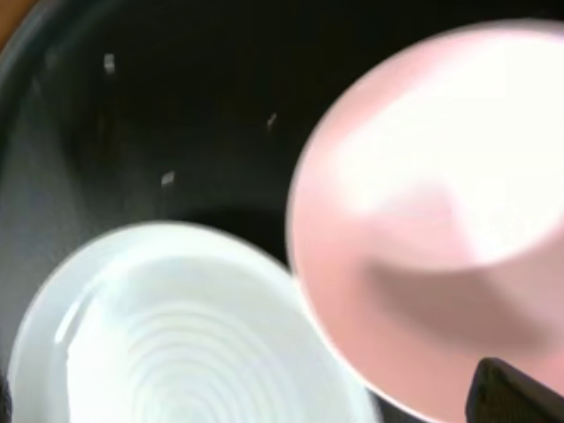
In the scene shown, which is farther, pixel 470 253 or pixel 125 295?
pixel 125 295

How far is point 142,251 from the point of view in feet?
0.841

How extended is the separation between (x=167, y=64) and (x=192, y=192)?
6.6 cm

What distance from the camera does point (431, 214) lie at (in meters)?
0.217

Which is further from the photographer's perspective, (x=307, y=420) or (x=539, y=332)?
(x=307, y=420)

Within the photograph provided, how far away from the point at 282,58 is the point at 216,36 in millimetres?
36

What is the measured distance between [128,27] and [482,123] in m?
0.179

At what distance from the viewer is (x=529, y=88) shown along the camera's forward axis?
192 mm

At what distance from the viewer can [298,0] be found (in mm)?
242

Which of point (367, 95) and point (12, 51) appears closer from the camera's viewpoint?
point (367, 95)

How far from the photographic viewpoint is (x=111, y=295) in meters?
0.270

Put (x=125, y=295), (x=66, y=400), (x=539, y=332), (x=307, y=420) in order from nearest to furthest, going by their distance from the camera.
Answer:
(x=539, y=332) < (x=307, y=420) < (x=125, y=295) < (x=66, y=400)

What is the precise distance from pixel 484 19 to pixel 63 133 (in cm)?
21.4

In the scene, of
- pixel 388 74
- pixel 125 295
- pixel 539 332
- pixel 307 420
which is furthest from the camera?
pixel 125 295

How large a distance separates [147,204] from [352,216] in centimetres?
11.2

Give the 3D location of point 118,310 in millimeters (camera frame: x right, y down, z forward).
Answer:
(-83, 50, 272)

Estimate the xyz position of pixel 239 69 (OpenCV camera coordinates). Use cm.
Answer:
(-2.0, -6.6, 25.2)

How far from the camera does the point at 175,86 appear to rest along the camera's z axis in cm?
26.5

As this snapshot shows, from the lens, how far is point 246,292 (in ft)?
0.803

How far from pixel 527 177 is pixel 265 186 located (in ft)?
0.346

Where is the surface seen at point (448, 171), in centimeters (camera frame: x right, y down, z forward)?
(6.3, -1.6, 21.3)

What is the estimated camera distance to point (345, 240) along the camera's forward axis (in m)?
0.208

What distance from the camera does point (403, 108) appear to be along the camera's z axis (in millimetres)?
196
